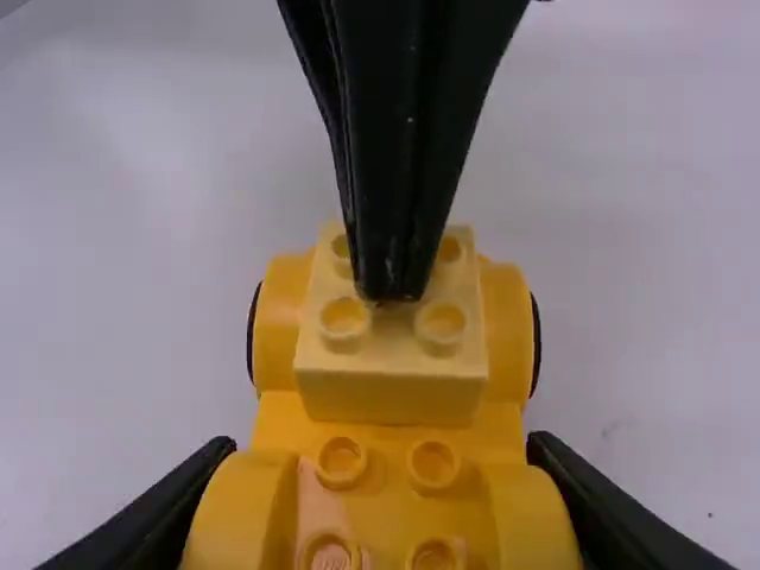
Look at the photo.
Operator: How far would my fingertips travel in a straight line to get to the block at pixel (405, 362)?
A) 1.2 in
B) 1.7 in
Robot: A) 1.2 in
